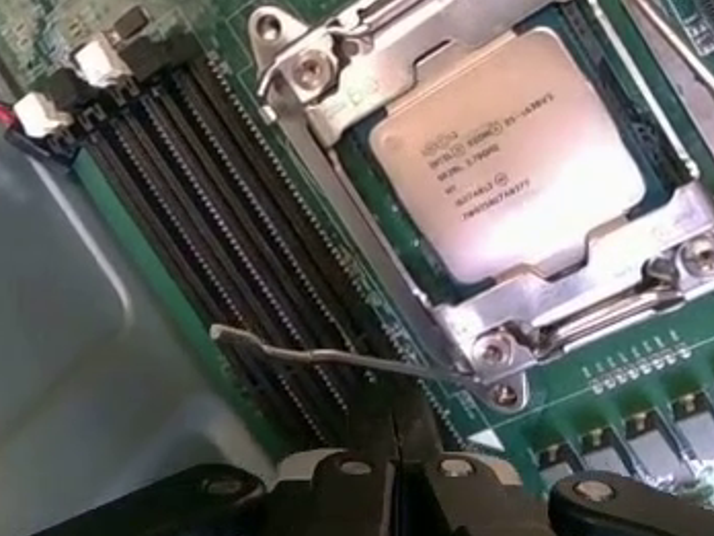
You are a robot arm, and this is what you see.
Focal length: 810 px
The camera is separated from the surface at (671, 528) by 3.9 in.
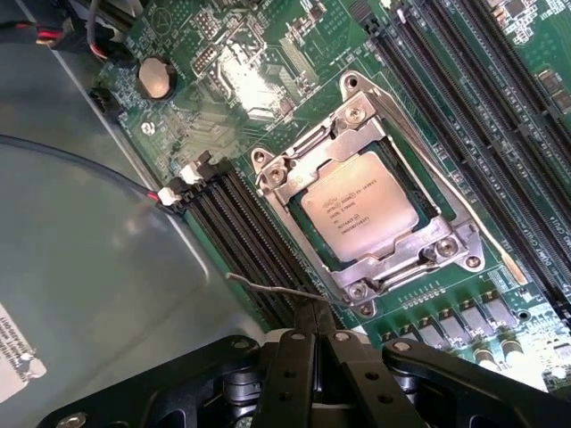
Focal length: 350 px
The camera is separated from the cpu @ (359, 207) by 6.2 in.
